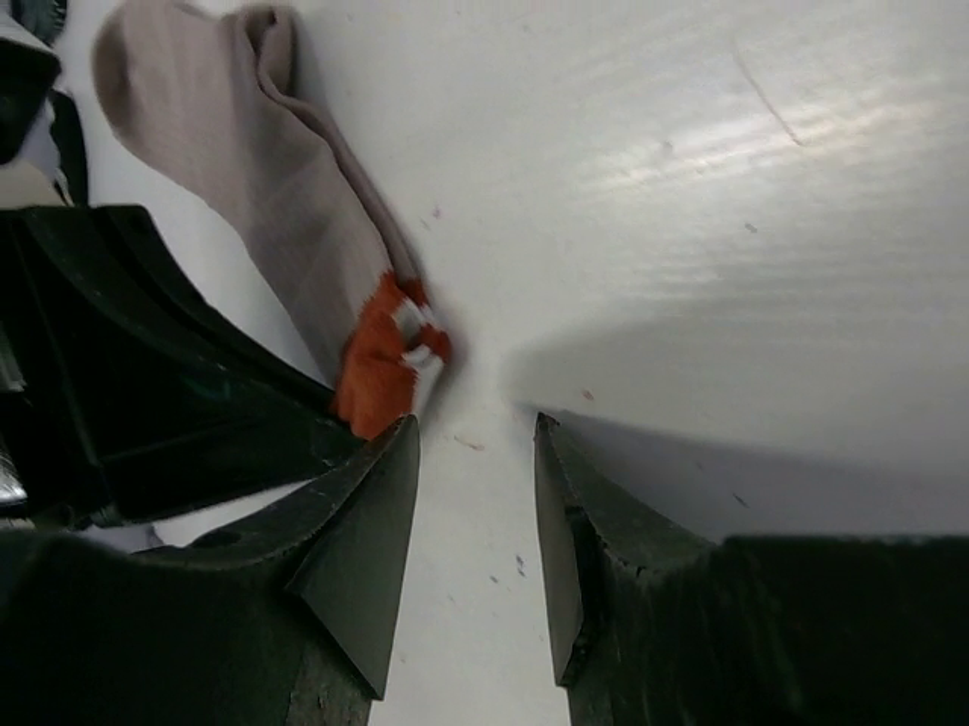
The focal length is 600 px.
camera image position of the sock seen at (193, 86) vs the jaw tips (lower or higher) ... higher
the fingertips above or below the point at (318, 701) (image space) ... above
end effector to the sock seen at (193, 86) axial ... 149 millimeters
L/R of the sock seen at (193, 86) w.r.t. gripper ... left
